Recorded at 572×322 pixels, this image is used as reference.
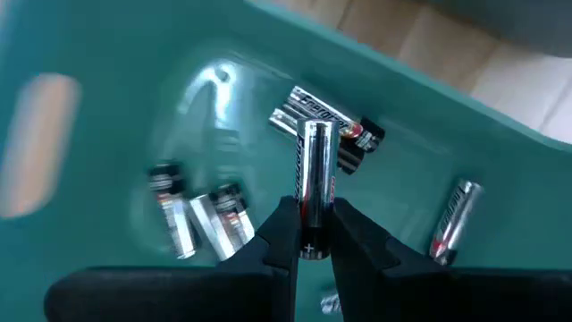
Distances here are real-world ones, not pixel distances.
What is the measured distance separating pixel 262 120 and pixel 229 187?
38 millimetres

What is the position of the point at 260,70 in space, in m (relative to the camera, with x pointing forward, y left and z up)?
(0.140, 0.014, 0.046)

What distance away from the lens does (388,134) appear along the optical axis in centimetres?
14.9

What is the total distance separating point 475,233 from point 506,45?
0.10m

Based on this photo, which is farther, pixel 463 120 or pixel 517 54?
pixel 517 54

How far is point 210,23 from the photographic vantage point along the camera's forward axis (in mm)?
124

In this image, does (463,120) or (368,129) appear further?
(368,129)

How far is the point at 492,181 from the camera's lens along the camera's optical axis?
0.15 meters

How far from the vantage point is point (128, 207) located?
147 mm

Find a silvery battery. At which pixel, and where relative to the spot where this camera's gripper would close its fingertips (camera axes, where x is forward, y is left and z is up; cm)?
(313, 165), offset (-1.8, 0.2, 1.9)

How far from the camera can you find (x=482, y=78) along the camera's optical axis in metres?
0.15

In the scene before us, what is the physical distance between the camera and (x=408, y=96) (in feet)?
0.38

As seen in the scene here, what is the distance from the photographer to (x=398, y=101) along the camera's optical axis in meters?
0.12

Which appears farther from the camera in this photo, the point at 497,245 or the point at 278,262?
the point at 497,245

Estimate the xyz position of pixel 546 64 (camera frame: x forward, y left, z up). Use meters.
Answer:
(0.147, -0.132, 0.051)

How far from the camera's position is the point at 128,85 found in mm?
115

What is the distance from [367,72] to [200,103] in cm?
8.2

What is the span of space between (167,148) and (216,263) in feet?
0.22
